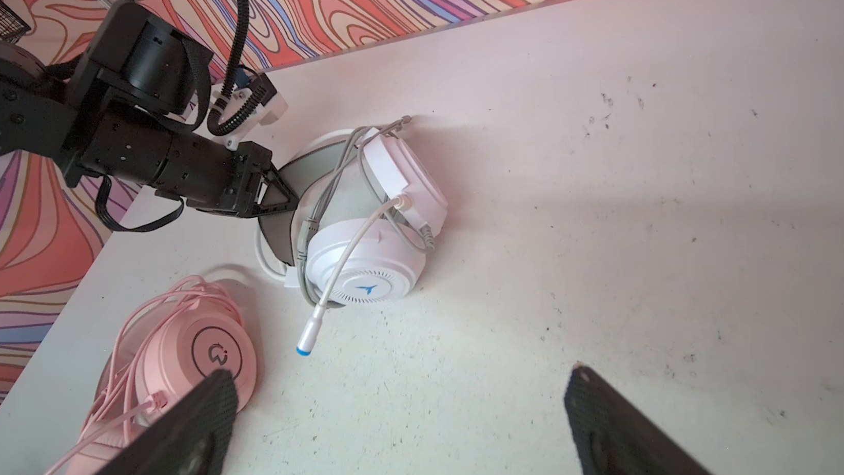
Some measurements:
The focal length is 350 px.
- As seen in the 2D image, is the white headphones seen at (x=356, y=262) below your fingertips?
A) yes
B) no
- B
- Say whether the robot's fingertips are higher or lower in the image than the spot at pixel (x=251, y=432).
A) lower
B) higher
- B
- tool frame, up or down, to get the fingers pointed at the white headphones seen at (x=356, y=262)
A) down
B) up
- A
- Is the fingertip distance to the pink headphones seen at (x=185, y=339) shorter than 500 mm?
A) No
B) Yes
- B
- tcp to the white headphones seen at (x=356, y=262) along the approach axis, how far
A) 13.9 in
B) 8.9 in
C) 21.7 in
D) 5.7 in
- D
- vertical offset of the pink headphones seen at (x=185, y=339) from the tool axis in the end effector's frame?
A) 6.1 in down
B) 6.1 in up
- A
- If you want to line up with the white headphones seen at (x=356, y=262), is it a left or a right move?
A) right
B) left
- B
